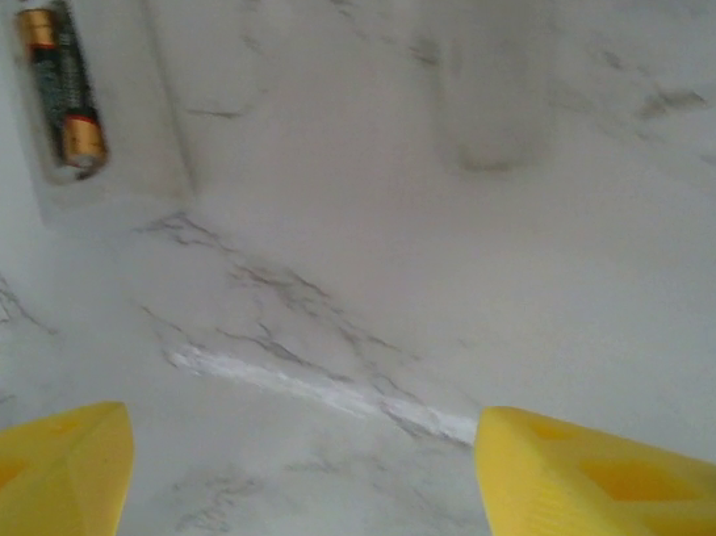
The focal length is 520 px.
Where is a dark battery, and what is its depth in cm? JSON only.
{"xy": [83, 147], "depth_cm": 14.5}
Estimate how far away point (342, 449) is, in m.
0.164
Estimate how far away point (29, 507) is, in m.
0.062
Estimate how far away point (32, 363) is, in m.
0.199
